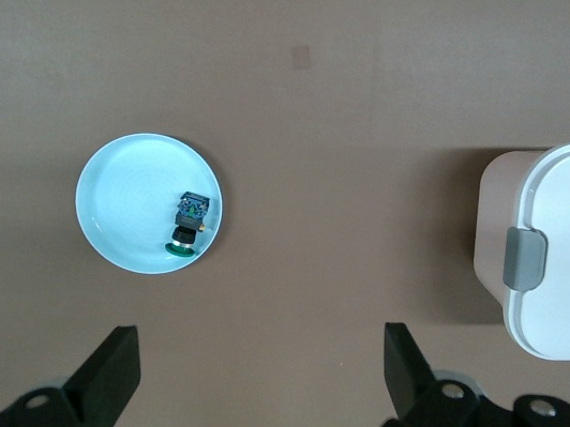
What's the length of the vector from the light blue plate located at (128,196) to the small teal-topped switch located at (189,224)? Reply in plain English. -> Roughly 9 centimetres in a straight line.
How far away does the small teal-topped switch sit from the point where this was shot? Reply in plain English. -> The depth is 52 centimetres.
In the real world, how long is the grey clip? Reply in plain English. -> Best guess, 7 centimetres.
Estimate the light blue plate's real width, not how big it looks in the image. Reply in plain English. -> I'd estimate 19 centimetres.
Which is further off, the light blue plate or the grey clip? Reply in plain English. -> My answer is the light blue plate.
